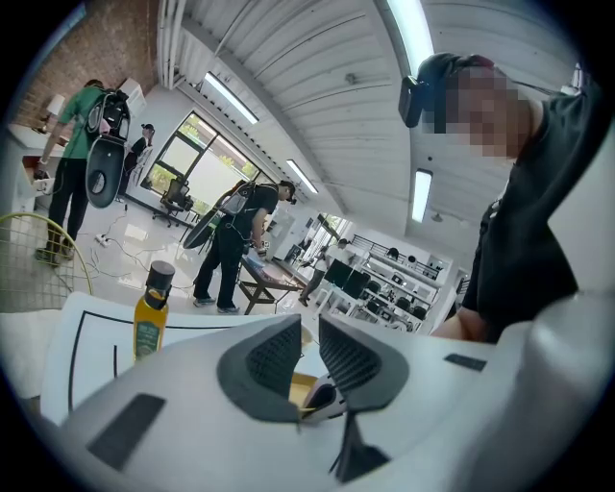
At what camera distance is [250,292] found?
4.988ft

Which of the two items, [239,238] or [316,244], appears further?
[316,244]

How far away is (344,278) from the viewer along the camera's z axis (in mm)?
2700

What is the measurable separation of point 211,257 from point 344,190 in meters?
3.124

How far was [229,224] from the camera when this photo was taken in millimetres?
1229

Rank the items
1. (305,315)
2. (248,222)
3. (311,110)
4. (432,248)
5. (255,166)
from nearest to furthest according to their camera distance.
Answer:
(248,222) < (311,110) < (305,315) < (432,248) < (255,166)

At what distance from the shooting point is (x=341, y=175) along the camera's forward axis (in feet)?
9.560

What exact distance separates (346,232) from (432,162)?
115.05 inches

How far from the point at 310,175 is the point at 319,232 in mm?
1586

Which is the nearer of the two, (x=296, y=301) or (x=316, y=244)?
(x=296, y=301)

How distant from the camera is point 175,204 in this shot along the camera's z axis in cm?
256.3

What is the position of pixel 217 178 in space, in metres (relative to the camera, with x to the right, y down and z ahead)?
(-2.479, -1.828, 3.387)

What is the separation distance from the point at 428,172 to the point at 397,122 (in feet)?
2.232

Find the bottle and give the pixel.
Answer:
(149, 326)

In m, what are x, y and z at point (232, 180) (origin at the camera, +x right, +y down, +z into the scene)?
(-2.177, -1.854, 3.665)

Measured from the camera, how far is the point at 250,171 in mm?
3913

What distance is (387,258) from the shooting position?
3196mm

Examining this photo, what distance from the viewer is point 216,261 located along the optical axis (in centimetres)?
138.4
